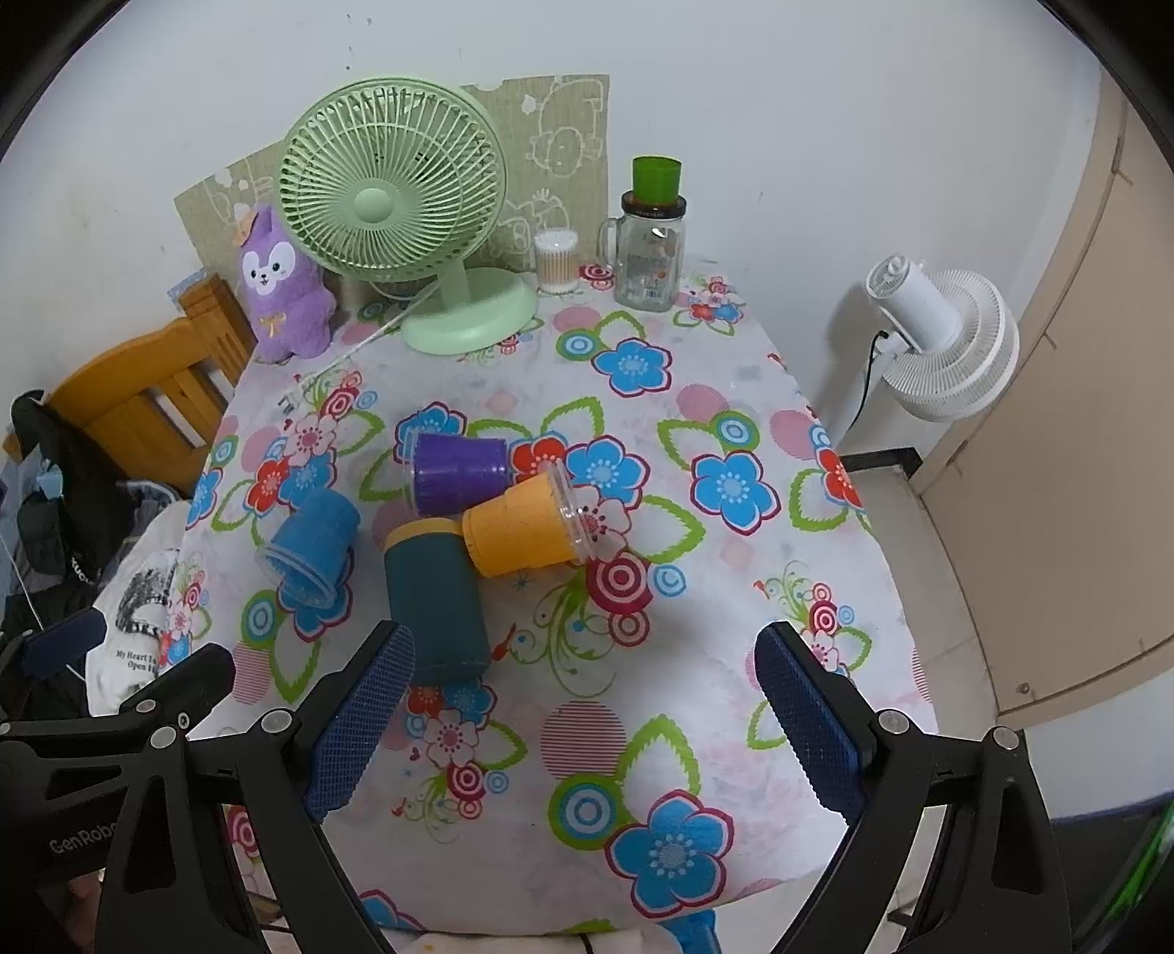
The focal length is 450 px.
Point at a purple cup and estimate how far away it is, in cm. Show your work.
Position in the image: (454, 475)
Edges: (409, 474), (510, 474)
Apparent span = 510 - 409 = 101 px
Real span ≈ 7.7 cm
Distance from the camera = focal length * real span / apparent span = 450 * 7.7 / 101 = 34.3 cm
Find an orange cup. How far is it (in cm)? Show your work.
Position in the image: (527, 528)
Edges: (468, 550), (576, 510)
Apparent span = sqrt((576 - 468)^2 + (550 - 510)^2) = 115 px
Real span ≈ 8.1 cm
Distance from the camera = focal length * real span / apparent span = 450 * 8.1 / 115 = 31.7 cm
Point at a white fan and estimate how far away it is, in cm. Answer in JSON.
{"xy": [952, 356], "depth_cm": 50.2}
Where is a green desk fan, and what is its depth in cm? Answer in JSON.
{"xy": [393, 170], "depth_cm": 26.4}
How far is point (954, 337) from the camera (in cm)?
50.1
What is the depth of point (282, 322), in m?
0.454
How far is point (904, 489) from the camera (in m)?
1.225
